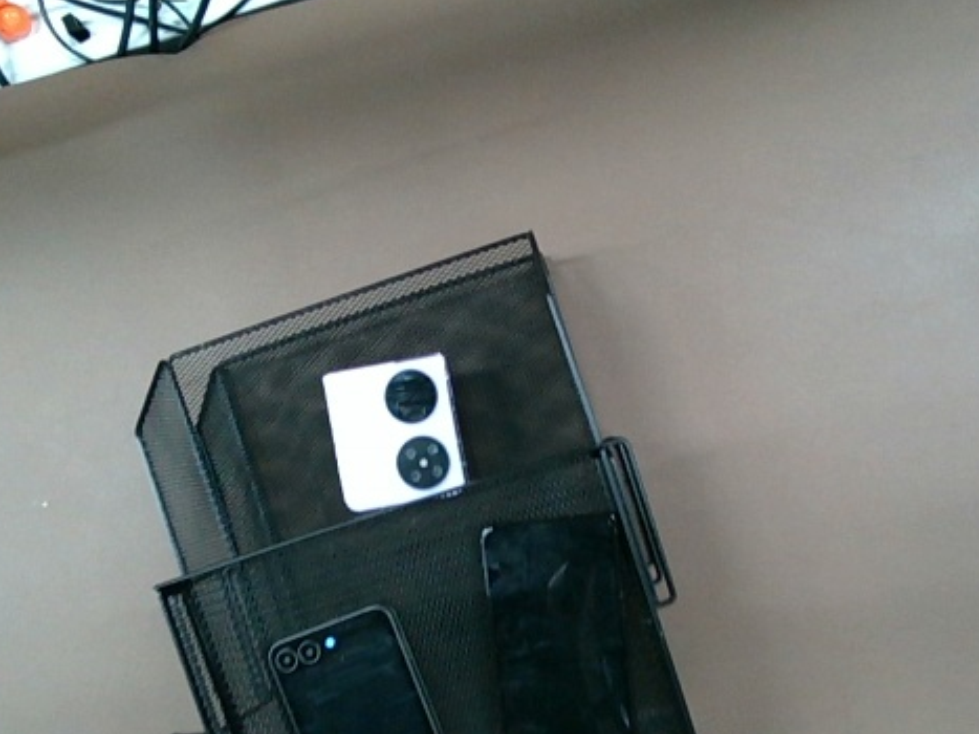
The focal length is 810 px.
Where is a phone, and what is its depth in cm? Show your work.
Position in the image: (554, 586)
Edges: (498, 671), (625, 661)
Size in the image = sqrt((625 - 498)**2 + (671 - 661)**2) = 127 px
Actual size ~ 6.7 cm
Depth = focal length * actual size / size in the image = 810 * 6.7 / 127 = 42.7 cm
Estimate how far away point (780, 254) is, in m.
0.537
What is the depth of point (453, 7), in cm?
55.4
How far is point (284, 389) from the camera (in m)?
0.573
